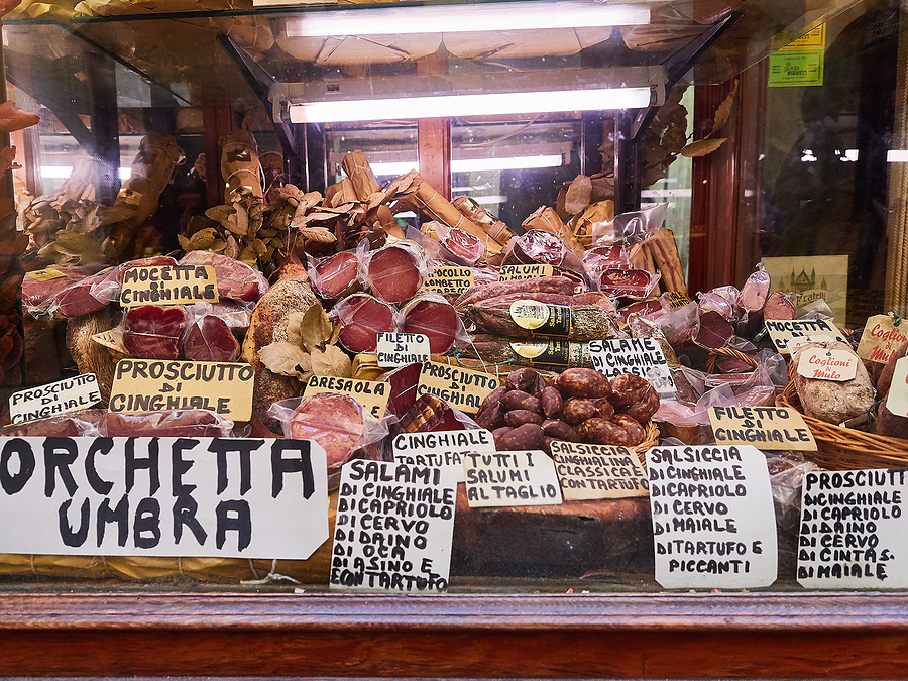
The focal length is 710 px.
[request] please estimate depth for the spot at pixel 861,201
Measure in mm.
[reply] 1244 mm
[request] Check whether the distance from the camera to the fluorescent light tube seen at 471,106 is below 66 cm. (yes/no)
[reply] No
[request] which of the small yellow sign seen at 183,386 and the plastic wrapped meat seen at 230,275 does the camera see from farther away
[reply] The plastic wrapped meat
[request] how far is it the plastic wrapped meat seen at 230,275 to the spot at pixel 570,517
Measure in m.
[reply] 0.654 m
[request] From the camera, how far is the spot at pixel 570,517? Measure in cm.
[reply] 82.2 cm
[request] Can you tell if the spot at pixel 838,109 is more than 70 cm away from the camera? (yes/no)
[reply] Yes
